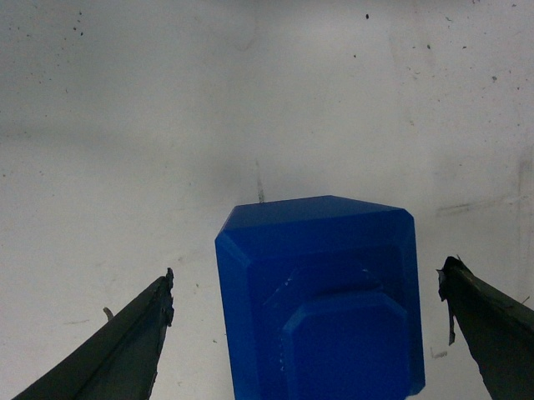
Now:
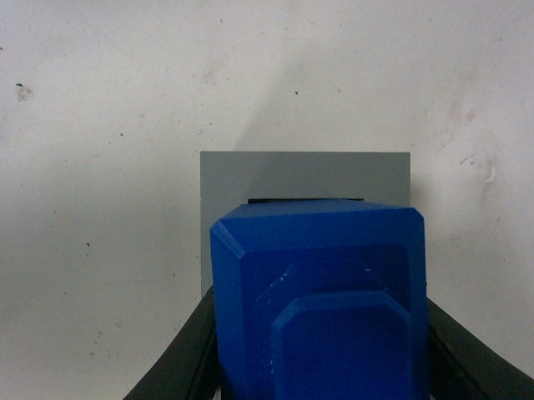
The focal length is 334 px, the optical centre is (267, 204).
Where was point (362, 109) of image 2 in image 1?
out of view
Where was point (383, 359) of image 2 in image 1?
on the gripper
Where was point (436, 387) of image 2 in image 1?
on the gripper
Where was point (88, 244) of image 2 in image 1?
out of view
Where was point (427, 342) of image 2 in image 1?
on the gripper
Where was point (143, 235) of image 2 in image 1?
out of view
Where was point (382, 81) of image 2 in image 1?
out of view
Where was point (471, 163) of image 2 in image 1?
out of view
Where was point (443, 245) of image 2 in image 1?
out of view
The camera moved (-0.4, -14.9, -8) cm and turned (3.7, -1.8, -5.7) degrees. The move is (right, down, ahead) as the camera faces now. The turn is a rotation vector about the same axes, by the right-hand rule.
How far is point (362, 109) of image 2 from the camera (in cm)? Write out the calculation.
In image 1: out of view, so can't triangulate
Depth by eye ≈ 22.1 cm
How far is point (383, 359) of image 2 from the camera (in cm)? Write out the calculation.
In image 1: it moves with the camera, so can't triangulate
Depth by eye ≈ 6.1 cm
